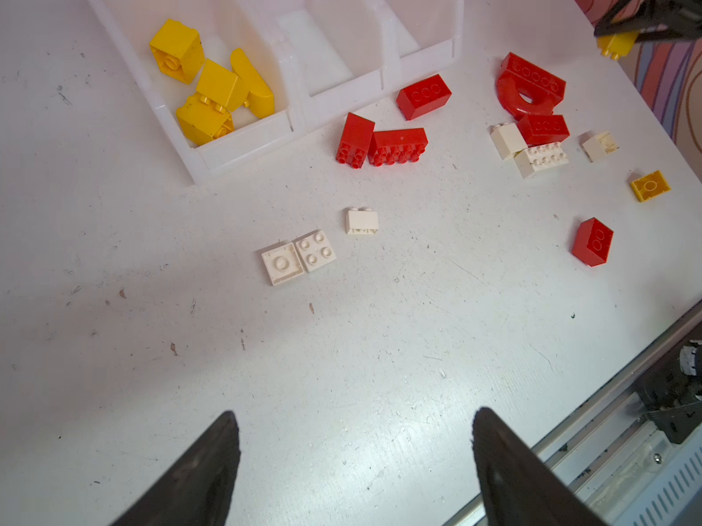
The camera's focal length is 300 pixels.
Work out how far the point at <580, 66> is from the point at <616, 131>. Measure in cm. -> 12 centimeters
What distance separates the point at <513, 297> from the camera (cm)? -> 35 centimeters
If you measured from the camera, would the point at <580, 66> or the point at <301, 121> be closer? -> the point at <301, 121>
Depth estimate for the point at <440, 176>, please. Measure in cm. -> 37 centimeters
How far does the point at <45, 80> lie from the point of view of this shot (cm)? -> 30 centimeters
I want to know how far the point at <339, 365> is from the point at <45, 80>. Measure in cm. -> 39 centimeters
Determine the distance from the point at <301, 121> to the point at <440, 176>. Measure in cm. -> 18 centimeters
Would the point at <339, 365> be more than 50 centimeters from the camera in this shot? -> no
